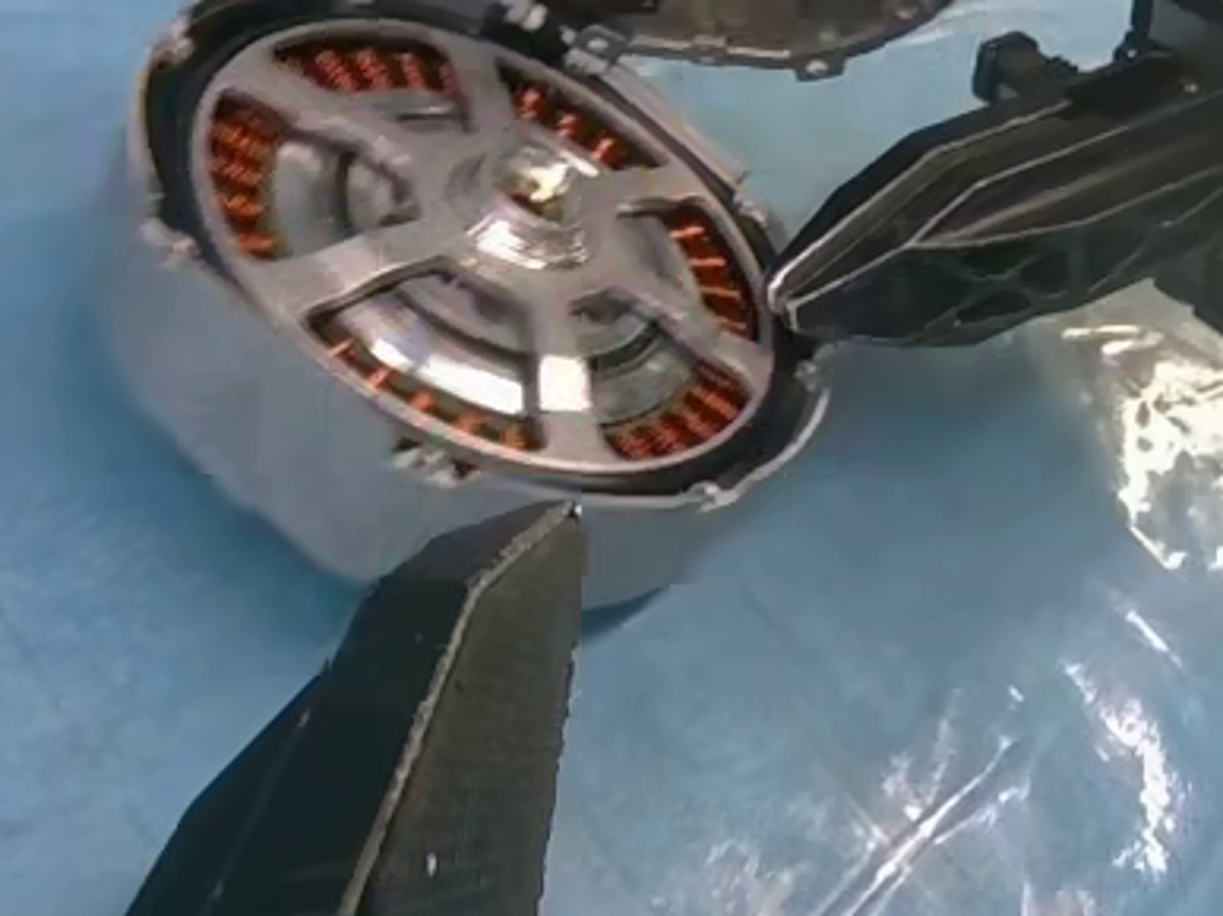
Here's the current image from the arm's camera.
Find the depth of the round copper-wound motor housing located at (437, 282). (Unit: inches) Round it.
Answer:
The camera is 6in from the round copper-wound motor housing located at (437, 282).
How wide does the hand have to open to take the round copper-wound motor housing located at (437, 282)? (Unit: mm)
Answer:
Somewhere near 90mm.
